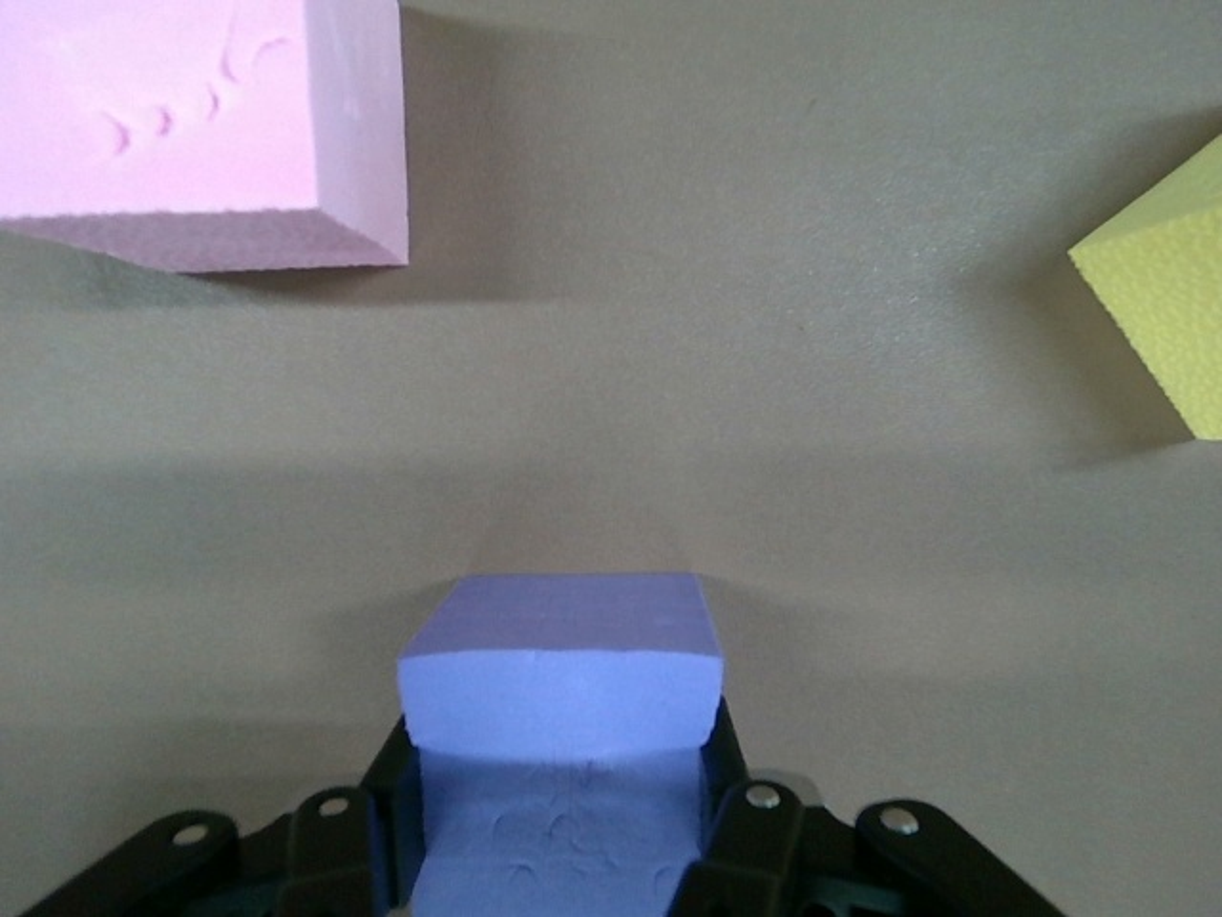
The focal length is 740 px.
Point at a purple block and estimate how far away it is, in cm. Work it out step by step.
Pixel: (527, 667)
Edge pixels: (399, 669), (722, 665)
Span in pixels = sqrt((722 - 399)^2 + (669 - 665)^2) = 323 px
Actual span ≈ 5.7 cm
Depth = focal length * actual span / span in pixels = 740 * 5.7 / 323 = 13.1 cm
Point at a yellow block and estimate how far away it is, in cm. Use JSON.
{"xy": [1152, 262], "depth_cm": 16.1}
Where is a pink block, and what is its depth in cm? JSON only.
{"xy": [184, 134], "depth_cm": 12.3}
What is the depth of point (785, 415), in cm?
18.7
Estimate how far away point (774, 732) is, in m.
0.194
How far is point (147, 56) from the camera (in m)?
0.121
